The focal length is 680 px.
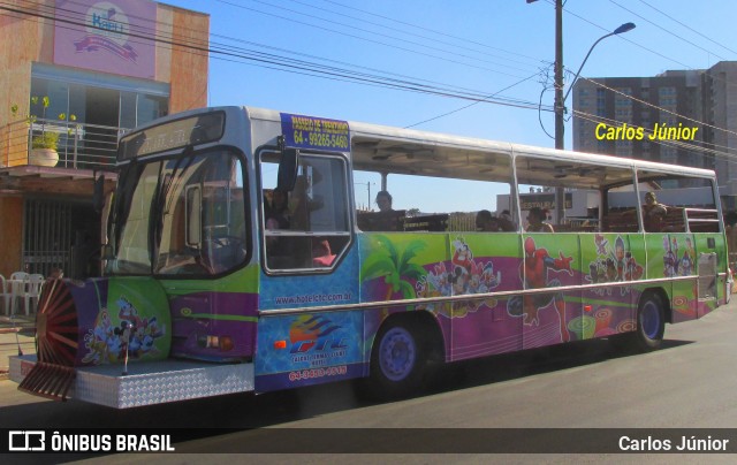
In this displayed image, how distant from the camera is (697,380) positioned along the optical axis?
8570 mm

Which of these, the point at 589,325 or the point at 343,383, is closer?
the point at 343,383

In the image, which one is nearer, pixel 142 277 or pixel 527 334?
pixel 142 277

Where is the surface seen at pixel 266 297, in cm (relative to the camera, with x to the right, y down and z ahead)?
(-94, 60, 625)

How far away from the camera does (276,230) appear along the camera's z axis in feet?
21.2

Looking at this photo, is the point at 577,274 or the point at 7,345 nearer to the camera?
the point at 577,274

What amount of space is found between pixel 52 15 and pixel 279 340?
13114 millimetres

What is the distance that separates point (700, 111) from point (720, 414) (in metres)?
70.5

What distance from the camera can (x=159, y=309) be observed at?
21.0ft

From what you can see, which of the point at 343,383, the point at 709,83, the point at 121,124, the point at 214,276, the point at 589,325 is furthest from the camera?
the point at 709,83

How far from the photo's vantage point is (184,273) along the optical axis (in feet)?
21.4

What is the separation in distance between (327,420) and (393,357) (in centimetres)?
122

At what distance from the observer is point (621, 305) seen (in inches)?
424

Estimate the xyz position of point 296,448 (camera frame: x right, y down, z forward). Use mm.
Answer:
(-607, 1820, 5711)

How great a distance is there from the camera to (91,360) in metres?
5.87

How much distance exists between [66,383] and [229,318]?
1461 mm

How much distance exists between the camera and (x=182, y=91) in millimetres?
18000

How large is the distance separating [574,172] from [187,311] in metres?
7.18

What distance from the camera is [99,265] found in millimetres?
8148

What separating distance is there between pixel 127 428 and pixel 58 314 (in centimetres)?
131

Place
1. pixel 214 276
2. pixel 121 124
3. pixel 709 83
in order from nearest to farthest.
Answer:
pixel 214 276 → pixel 121 124 → pixel 709 83

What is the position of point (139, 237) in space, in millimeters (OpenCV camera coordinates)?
(-2407, 55, 7133)

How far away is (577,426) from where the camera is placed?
20.9ft
